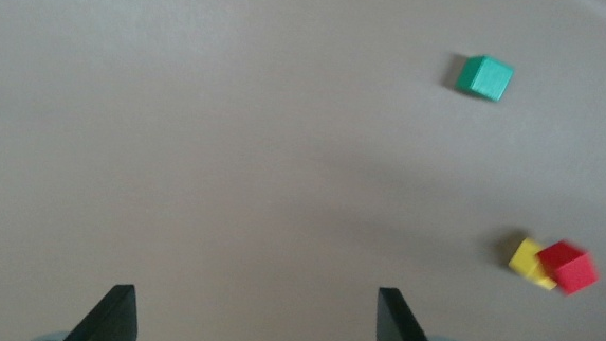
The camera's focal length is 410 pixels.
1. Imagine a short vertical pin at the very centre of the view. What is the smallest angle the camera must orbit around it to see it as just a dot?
13°.
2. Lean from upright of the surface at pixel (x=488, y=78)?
90°.
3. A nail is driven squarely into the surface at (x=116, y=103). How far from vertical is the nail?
0°.
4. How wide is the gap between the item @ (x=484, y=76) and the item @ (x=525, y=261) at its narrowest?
24.1 cm.
